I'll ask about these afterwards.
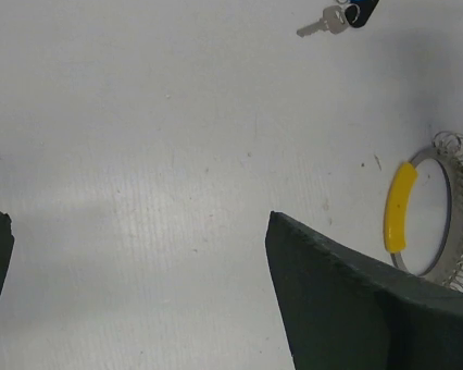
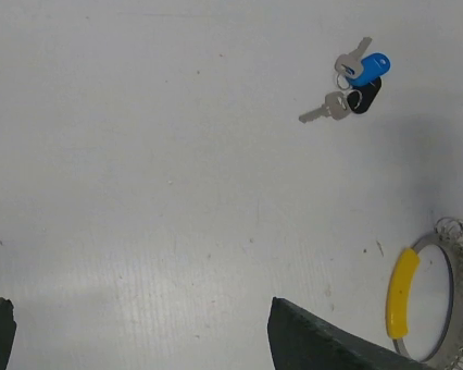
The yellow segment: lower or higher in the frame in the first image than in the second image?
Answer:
higher
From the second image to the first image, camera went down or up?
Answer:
down
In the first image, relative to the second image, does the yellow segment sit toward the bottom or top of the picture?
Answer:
top
